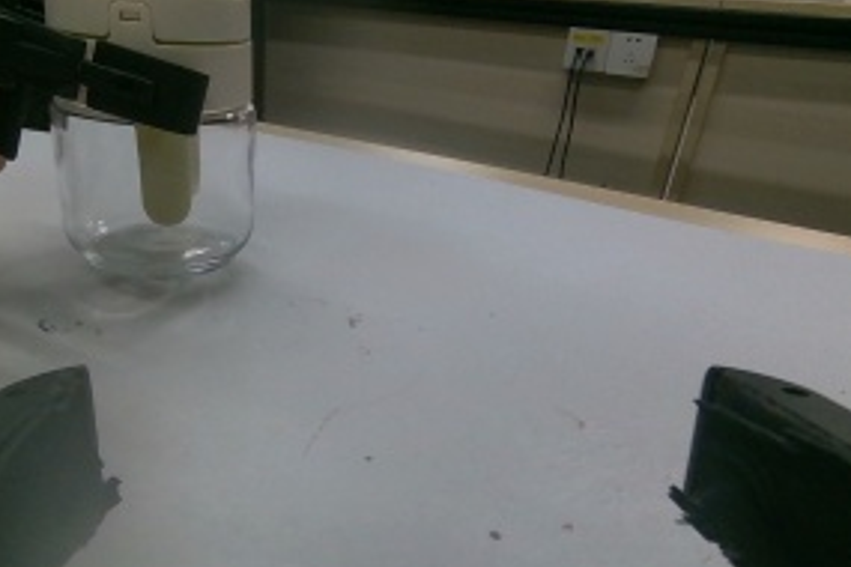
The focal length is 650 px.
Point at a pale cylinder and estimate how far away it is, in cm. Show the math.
Pixel: (168, 171)
Edge pixels: (141, 176), (198, 176)
Size in the image = 198 - 141 = 57 px
Actual size ≈ 2.2 cm
Depth = focal length × actual size / size in the image = 650 × 2.2 / 57 = 25.1 cm
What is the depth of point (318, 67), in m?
1.607
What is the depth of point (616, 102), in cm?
135.1
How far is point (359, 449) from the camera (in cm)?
21.4
